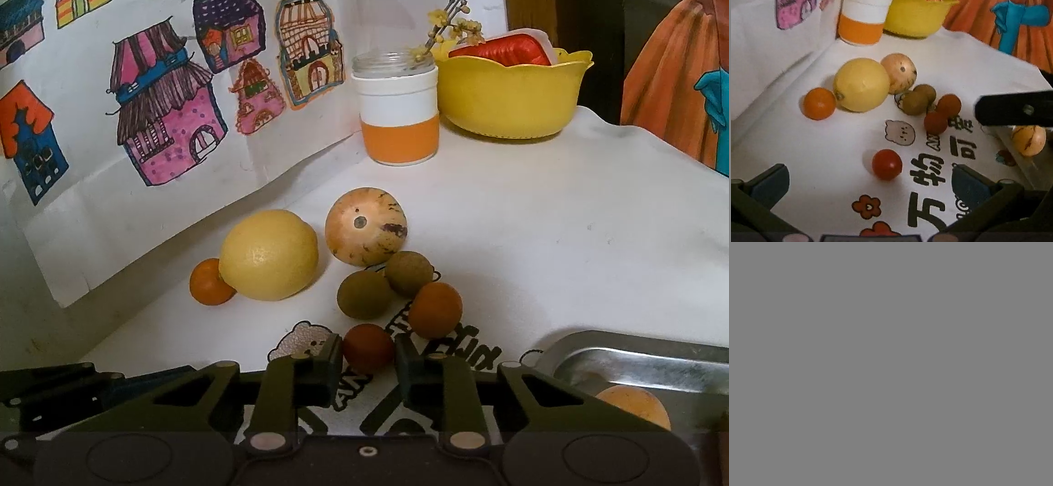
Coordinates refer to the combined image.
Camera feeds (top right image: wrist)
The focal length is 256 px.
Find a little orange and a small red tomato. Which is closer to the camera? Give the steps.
Little orange: at (820, 103), depth ≈ 24.1 cm
Small red tomato: at (886, 163), depth ≈ 19.9 cm
Comparison: 19.9 < 24.1
Closer: small red tomato
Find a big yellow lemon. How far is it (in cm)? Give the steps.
Location: (861, 84)
Edges: (833, 83), (890, 87)
Span in pixels = √((890 − 833)² + (87 − 83)²) = 57 px
Actual span ≈ 6.1 cm
Distance = focal length × actual span ÷ span in pixels = 256 × 6.1 ÷ 57 = 27.4 cm
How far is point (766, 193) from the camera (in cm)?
10.9
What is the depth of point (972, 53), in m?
0.54
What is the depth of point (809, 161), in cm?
20.4
